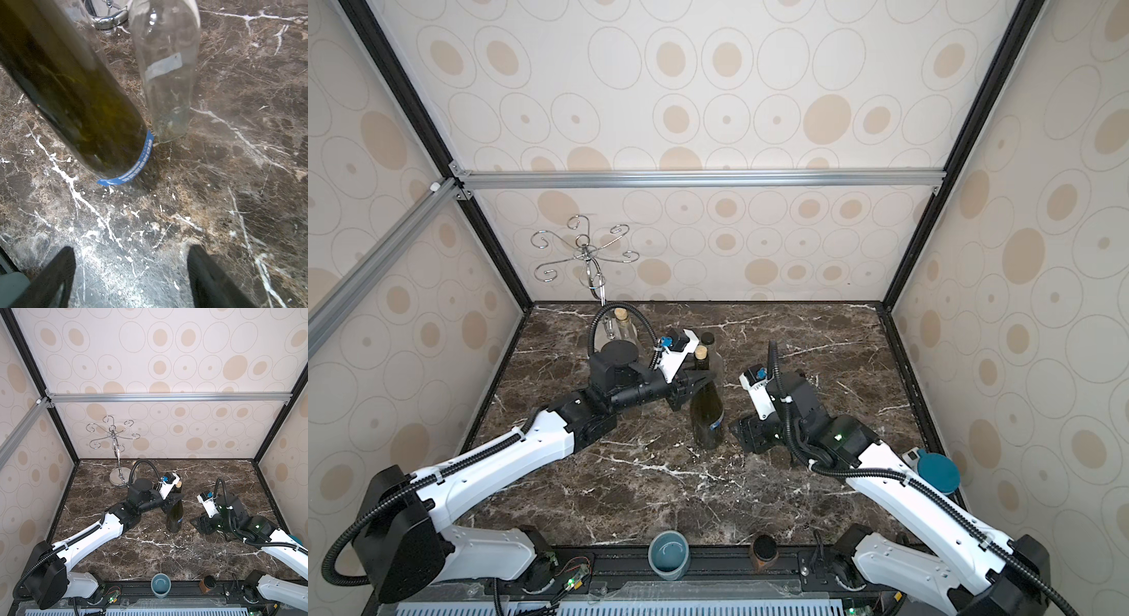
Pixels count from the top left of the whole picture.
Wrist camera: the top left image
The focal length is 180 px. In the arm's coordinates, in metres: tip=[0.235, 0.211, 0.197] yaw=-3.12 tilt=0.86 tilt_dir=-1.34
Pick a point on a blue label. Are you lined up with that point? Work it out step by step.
Blue label: pixel (132, 169)
Going straight down, the gripper lands at: (160, 237)
Gap right in the image ≈ -0.010 m
Gap up in the image ≈ 0.059 m
Image right, in the arm's axes = (cos(yaw), sin(yaw)) = (cos(-3.12), sin(-3.12)) = (-1.000, -0.022)
Image up, in the arm's axes = (-sin(yaw), cos(yaw)) = (0.022, -1.000)
Move = gap right · image right + gap up · image up = -0.010 · (-1.000, -0.022) + 0.059 · (0.022, -1.000) = (0.011, -0.059) m
New position = tip + move = (0.235, 0.211) + (0.011, -0.059) = (0.246, 0.152) m
Distance to move = √(0.011² + (-0.059)²) = 0.060 m
Lined up (within 0.02 m)? 0.060 ≥ 0.02, so no
